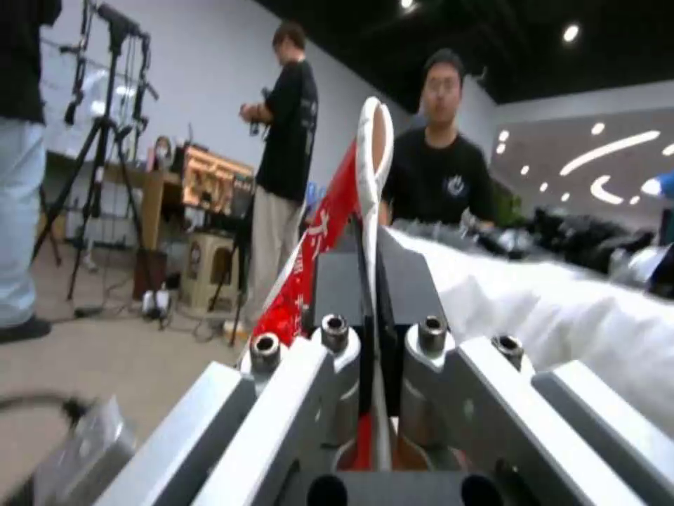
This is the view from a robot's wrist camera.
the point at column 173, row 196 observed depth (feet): 7
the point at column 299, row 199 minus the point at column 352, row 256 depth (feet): 6
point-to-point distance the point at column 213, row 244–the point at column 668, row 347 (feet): 7
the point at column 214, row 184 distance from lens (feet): 7
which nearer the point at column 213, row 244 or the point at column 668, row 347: point at column 668, row 347
